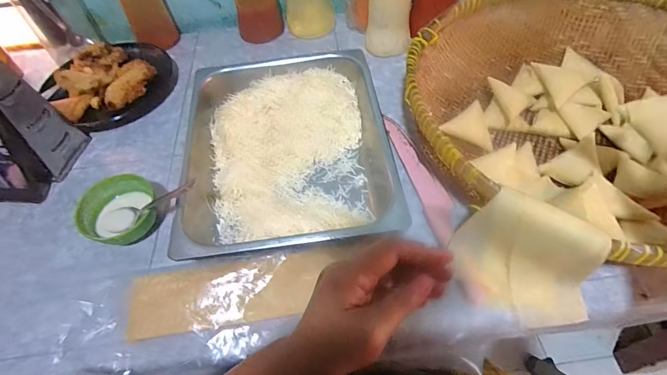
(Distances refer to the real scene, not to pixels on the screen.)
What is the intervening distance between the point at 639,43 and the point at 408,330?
53.4cm

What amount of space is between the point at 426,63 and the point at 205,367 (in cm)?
47.6

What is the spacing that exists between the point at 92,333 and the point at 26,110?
307 millimetres

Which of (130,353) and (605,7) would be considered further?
(605,7)

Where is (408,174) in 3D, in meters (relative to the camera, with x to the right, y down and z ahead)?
(0.099, -0.017, 0.490)

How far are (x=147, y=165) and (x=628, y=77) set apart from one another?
71.3cm

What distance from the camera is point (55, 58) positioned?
696 millimetres

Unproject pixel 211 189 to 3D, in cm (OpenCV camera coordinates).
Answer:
(-16.3, 0.3, 48.7)

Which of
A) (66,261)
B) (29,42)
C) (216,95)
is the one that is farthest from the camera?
(29,42)

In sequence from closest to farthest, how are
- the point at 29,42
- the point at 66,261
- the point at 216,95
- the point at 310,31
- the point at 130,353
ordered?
the point at 130,353 < the point at 66,261 < the point at 216,95 < the point at 310,31 < the point at 29,42

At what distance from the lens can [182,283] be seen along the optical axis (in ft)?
1.36

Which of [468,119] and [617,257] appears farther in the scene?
[468,119]

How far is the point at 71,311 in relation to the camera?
1.311 feet

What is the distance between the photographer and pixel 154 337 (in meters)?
0.38

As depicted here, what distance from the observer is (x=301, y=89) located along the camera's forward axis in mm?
541

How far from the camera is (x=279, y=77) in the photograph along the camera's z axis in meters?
0.54

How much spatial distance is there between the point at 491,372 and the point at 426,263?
0.35 metres

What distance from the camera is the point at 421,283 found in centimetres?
24.8

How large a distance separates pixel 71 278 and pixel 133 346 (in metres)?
0.13

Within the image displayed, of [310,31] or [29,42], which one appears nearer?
[310,31]

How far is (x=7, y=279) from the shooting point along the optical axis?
0.44 metres

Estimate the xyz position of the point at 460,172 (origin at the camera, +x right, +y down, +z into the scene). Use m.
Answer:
(0.128, -0.016, 0.377)

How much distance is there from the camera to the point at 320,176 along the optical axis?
0.50 m
